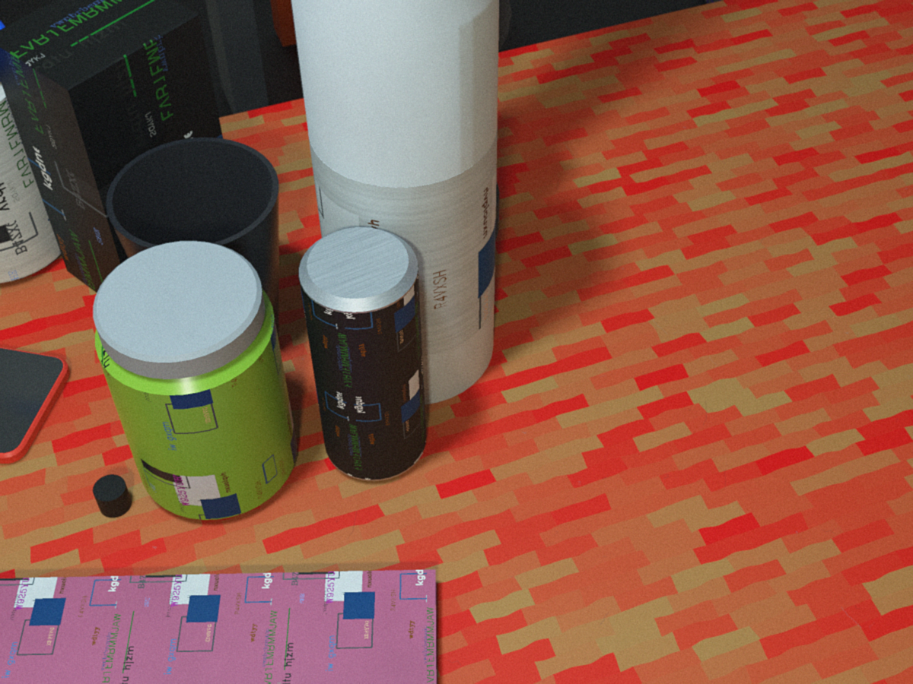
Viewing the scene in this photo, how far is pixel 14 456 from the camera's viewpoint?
0.64 m

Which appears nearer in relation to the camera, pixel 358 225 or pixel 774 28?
pixel 358 225

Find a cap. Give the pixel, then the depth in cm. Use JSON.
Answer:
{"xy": [112, 495], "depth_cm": 60.7}

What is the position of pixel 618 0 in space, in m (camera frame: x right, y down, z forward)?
(0.322, -0.678, 2.440)

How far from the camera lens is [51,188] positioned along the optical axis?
0.67 metres

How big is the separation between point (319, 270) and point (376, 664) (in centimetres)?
17.7

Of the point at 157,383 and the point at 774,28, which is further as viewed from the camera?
the point at 774,28

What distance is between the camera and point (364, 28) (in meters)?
0.49

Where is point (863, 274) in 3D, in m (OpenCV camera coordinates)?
(0.239, -0.040, 0.723)

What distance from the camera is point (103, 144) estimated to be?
614 millimetres

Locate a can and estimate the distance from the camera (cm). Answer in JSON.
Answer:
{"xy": [366, 350], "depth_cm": 54.9}

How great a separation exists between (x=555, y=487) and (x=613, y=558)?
0.05 metres

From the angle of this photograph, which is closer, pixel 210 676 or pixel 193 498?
pixel 210 676

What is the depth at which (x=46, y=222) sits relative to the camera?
2.336 feet

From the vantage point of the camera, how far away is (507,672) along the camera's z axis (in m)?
0.56

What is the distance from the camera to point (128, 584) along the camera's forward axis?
0.58 m

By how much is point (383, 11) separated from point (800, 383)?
0.32m

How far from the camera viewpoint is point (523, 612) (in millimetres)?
579

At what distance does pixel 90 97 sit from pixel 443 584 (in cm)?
28.9
